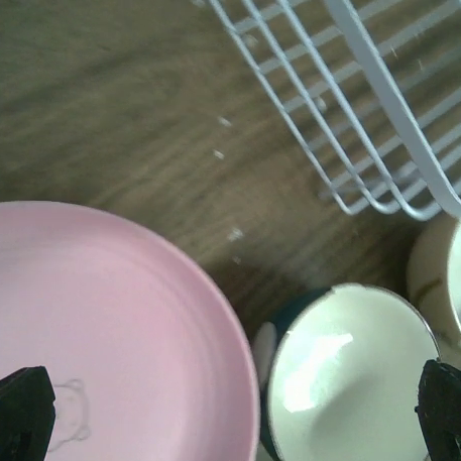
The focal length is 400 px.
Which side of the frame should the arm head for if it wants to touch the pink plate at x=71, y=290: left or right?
Left
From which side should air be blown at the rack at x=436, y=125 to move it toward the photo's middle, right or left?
Right
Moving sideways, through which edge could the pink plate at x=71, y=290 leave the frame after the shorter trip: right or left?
Left
